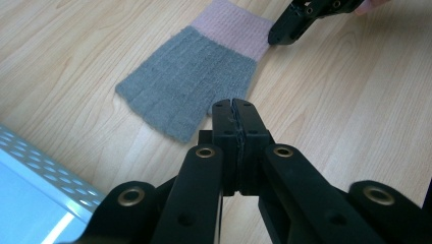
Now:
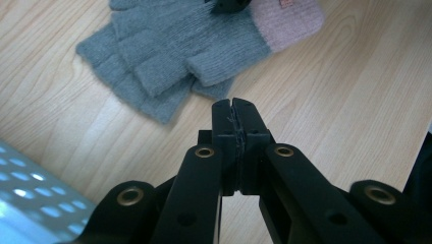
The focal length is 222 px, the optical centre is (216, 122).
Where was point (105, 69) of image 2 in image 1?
[137, 102]
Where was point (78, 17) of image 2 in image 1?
[116, 64]
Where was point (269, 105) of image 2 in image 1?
[280, 120]
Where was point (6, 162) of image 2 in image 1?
[70, 181]
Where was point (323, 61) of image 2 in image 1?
[327, 76]
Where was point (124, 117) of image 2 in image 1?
[155, 141]
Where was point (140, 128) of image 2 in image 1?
[168, 150]
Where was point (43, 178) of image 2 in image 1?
[95, 194]
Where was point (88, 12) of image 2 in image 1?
[122, 59]
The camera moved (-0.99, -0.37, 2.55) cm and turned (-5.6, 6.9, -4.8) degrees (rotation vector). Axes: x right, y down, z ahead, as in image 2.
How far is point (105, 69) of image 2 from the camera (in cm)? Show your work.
In image 1: (137, 102)
Lens distortion: small
Without the rotation = (137, 102) rotated by (5.6, -6.9, 4.8) degrees = (107, 70)
Shift in x = 107 - 105 = 2 px, too small to triangulate
Estimated depth: about 16.7 cm
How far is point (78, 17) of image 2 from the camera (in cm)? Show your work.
In image 1: (116, 64)
Lens distortion: small
Without the rotation = (116, 64) rotated by (5.6, -6.9, 4.8) degrees = (84, 25)
Shift in y = 25 - 17 = 8 px, too small to triangulate
Estimated depth: about 18.2 cm
